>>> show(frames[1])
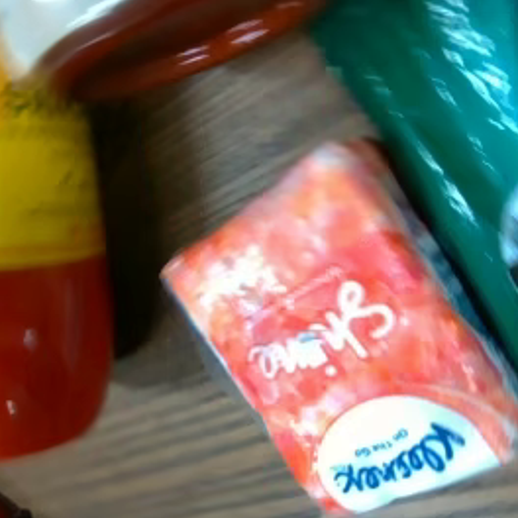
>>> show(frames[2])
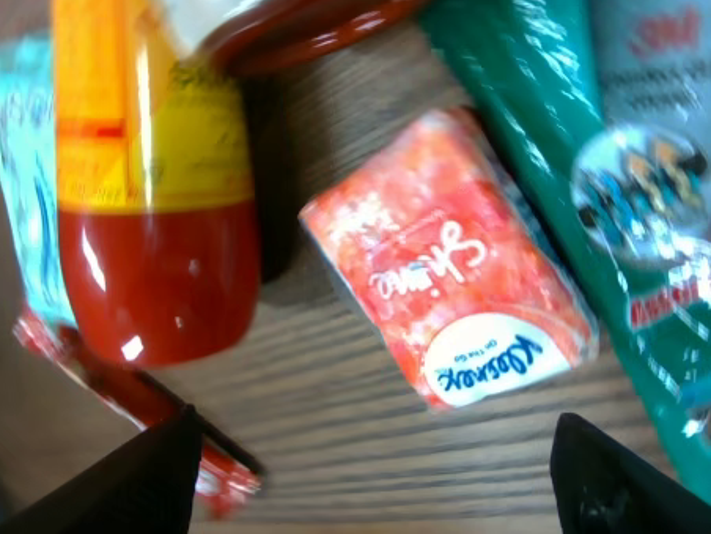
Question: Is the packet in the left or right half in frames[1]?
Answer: Right.

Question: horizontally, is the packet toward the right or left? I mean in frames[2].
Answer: Right.

